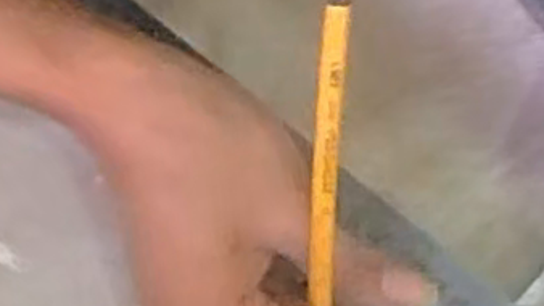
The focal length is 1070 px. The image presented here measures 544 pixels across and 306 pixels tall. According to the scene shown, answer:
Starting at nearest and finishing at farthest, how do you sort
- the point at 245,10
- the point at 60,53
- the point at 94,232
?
the point at 60,53 < the point at 94,232 < the point at 245,10

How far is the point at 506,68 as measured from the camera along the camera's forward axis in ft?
1.535

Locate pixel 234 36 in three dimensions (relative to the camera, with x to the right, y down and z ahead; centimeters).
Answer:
(-1.7, -5.3, 48.8)

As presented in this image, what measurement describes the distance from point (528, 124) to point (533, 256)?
0.189 feet

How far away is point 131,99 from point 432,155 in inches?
6.56

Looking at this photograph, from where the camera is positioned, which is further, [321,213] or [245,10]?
[245,10]

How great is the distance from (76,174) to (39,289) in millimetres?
50

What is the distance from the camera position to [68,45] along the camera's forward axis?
0.340 meters

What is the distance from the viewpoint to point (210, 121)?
1.129ft

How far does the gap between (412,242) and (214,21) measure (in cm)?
14.6

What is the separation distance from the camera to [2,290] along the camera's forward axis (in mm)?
433

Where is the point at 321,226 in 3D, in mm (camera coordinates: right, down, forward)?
(16, 24, 353)

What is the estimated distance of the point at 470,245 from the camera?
42.9 centimetres

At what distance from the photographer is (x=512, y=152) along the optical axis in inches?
17.87

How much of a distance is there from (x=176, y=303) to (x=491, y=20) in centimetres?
21.1

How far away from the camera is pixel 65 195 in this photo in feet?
1.460

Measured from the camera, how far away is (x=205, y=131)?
34.3cm

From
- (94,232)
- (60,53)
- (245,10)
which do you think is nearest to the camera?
(60,53)

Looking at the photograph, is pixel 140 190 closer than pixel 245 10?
Yes

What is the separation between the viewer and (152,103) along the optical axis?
34.2 centimetres

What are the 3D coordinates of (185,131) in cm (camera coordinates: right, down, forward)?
(-2.8, -0.7, 34.2)
